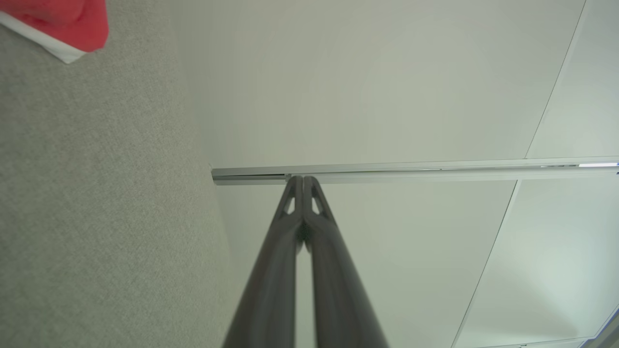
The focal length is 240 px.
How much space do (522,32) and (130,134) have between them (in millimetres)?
921

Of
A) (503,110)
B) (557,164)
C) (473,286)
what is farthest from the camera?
(473,286)

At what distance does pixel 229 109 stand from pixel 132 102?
468 mm

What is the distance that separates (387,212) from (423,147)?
25.7 cm

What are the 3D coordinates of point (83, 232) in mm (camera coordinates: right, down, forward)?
(-157, 46, 159)

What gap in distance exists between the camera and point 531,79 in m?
0.68

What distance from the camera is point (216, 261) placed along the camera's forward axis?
1.252ft

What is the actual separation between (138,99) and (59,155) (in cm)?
9.7

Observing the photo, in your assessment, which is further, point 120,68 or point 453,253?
point 453,253

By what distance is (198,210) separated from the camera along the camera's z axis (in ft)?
1.08

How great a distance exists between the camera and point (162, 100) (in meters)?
0.26

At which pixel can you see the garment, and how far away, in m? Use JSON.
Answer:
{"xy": [73, 27], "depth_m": 0.137}

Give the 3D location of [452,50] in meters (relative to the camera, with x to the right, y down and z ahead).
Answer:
(0.389, -0.317, 0.633)

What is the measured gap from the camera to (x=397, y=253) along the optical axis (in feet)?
3.02

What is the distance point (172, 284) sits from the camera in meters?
0.26

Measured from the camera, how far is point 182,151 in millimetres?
301

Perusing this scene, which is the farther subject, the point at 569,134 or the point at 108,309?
the point at 569,134

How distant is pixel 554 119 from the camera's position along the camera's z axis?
727 mm
